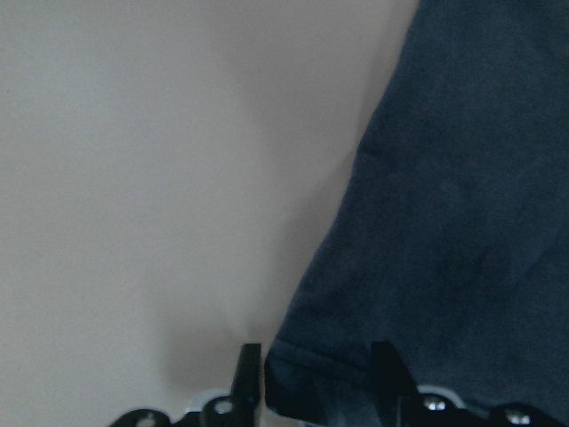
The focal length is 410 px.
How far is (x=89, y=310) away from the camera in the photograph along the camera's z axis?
0.163m

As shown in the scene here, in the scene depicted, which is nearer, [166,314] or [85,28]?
[166,314]

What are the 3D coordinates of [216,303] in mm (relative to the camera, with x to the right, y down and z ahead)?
(-27, 35, 165)

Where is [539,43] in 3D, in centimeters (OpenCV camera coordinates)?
(11.8, -8.0, 19.0)

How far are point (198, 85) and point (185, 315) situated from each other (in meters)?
0.103

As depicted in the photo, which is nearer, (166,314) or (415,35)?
(166,314)

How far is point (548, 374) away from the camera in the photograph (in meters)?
0.161

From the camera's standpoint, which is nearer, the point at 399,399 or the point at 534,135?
the point at 399,399

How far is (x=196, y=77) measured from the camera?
0.629 feet

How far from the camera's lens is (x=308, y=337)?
6.22 inches

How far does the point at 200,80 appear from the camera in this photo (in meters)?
0.191

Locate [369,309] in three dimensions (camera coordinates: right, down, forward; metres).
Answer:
(0.033, 0.037, 0.163)

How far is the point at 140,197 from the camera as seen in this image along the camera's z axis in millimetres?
176

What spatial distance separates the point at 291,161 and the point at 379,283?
6.4cm

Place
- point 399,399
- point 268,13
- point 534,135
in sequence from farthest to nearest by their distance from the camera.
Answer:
point 268,13 → point 534,135 → point 399,399

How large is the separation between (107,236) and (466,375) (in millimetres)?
154

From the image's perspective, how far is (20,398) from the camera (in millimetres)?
153

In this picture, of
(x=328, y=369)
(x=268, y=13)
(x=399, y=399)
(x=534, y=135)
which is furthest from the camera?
(x=268, y=13)

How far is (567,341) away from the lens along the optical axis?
16.4 centimetres

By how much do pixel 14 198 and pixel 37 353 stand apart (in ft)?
0.213

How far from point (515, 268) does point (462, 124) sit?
65mm

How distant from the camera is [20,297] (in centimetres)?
16.2
